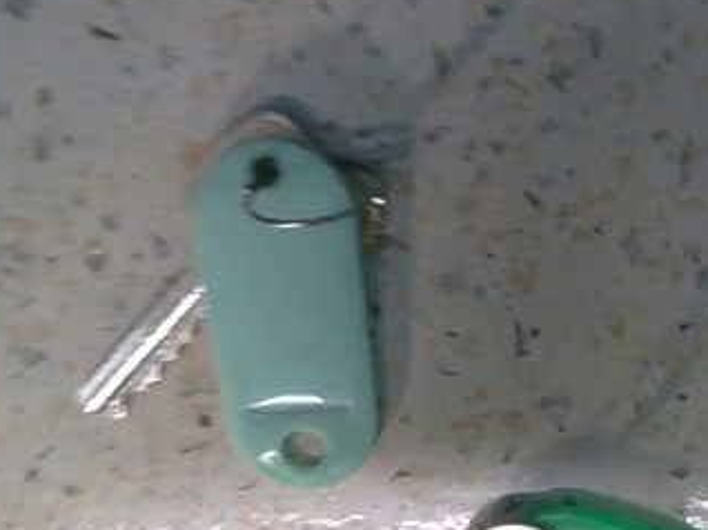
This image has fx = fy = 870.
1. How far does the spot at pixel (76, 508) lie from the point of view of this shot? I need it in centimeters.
It's about 13.5 centimeters away.
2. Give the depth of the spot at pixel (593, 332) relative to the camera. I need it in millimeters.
I'd estimate 115 millimeters.
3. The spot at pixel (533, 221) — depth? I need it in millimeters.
Somewhere near 115 millimeters.
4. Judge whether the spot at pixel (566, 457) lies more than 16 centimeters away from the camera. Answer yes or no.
no
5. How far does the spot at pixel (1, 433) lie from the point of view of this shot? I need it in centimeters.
It's 13.6 centimeters away.
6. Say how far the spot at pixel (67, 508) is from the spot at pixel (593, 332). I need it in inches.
Looks like 3.3 inches.
